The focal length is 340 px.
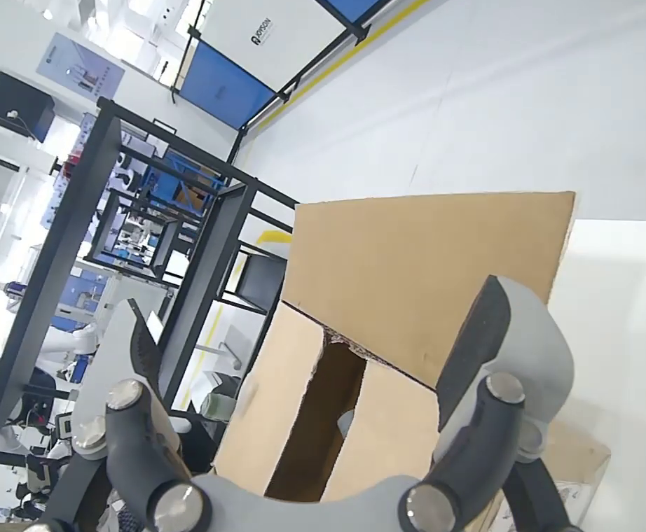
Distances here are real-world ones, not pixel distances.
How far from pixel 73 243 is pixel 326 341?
78.8cm

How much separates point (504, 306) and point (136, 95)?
4174 mm

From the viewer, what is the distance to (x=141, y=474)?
64 millimetres

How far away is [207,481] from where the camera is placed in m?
0.063

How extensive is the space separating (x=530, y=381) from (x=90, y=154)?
0.833m

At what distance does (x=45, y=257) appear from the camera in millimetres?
651

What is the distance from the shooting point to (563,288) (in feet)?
1.007

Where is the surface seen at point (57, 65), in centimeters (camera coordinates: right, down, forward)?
(-256.1, -191.7, 310.1)

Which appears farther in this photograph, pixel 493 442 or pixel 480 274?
pixel 480 274

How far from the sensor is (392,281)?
0.254m

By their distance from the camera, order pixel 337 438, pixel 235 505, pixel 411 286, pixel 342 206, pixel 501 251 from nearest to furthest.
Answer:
pixel 235 505 < pixel 501 251 < pixel 411 286 < pixel 342 206 < pixel 337 438

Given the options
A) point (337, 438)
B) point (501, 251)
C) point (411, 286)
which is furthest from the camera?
point (337, 438)

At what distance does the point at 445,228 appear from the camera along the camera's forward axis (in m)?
0.217

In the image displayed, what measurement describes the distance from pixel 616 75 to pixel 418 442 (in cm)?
129.8

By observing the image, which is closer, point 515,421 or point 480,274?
point 515,421

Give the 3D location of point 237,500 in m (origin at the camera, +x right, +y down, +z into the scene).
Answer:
(-0.015, 0.043, 0.061)

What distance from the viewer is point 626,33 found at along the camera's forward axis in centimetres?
95.7

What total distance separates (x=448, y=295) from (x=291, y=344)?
0.671ft

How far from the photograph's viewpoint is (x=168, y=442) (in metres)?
0.073

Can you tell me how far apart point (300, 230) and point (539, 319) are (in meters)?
0.333

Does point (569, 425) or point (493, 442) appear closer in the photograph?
point (493, 442)

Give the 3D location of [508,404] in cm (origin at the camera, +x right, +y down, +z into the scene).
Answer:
(3.8, 2.9, 6.8)

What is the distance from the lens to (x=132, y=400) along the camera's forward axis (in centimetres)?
7.5
